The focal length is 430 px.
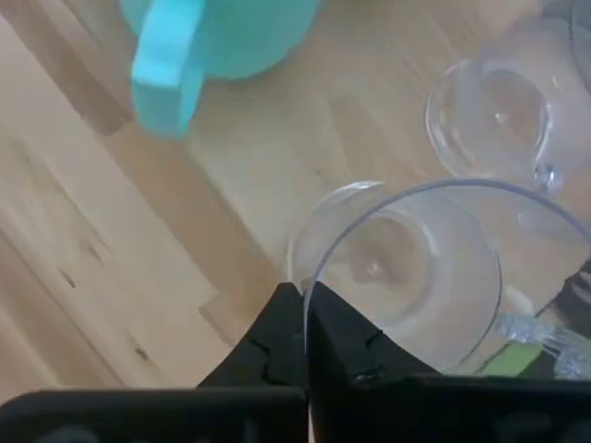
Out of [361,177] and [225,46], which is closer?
[225,46]

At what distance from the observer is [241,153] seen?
19.1 centimetres

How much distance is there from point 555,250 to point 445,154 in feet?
0.224

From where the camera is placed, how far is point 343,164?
0.201m

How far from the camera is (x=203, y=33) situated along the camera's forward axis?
133 mm

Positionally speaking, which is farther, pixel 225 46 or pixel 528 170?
pixel 528 170

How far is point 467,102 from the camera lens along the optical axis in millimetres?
219

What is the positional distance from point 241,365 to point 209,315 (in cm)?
27.2

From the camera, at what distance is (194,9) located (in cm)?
11.1

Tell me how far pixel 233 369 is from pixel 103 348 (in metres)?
0.285

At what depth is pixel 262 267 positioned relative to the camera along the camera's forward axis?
33.8cm

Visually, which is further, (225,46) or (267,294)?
(267,294)

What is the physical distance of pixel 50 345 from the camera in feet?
0.965

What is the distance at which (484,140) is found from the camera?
0.719 feet

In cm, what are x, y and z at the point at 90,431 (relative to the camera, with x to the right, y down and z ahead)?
(-1.8, 1.8, 3.4)

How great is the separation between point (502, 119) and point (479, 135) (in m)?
0.016

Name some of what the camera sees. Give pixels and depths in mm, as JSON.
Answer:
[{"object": "cyan mug", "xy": [211, 26], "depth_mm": 131}, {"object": "shelf board", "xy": [263, 171], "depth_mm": 192}]

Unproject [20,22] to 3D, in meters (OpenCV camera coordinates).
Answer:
(-0.217, -0.157, 0.312)
